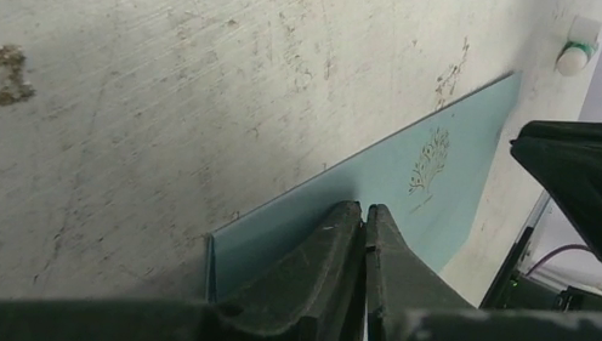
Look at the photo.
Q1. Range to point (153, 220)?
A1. approximately 9.1 centimeters

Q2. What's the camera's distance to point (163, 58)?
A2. approximately 7.9 centimeters

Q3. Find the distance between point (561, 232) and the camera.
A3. approximately 80.1 centimeters

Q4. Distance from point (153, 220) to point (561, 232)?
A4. approximately 84.2 centimeters

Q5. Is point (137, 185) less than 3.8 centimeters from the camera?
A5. no

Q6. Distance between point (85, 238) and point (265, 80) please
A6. approximately 4.1 centimeters

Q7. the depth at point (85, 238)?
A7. approximately 8.2 centimeters

